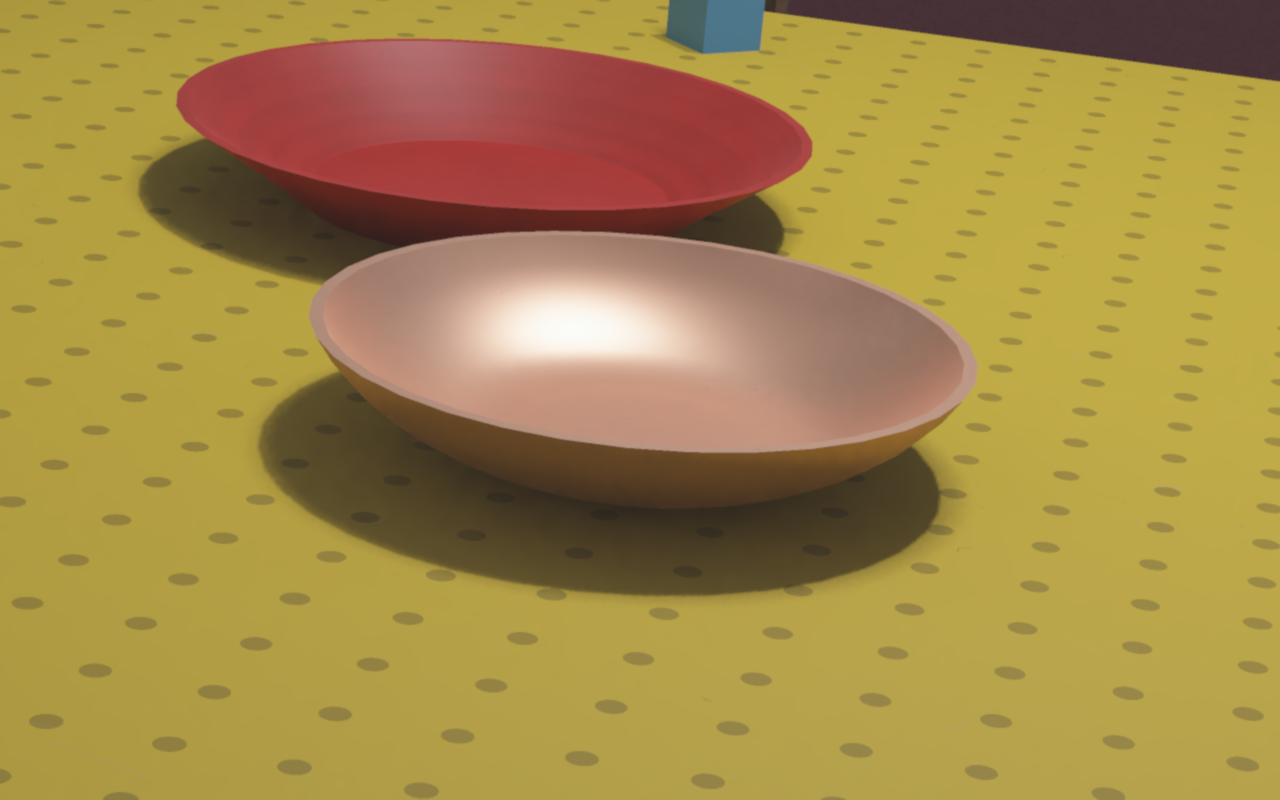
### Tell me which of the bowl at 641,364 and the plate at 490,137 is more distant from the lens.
plate

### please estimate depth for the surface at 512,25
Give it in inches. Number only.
42.7

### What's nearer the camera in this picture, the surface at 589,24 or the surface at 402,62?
surface at 402,62

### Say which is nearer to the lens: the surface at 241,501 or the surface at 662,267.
surface at 241,501

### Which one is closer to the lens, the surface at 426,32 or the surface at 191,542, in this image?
surface at 191,542

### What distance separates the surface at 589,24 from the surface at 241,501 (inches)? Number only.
18.3

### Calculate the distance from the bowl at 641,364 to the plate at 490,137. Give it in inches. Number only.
7.8

